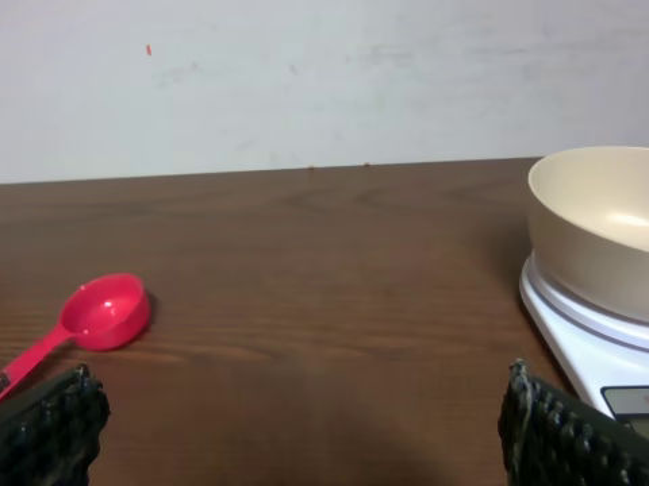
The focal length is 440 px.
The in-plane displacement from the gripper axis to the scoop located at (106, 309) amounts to 163 mm to the left and 133 mm down.
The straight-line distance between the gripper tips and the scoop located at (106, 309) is 308 mm.
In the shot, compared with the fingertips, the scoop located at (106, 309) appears higher.
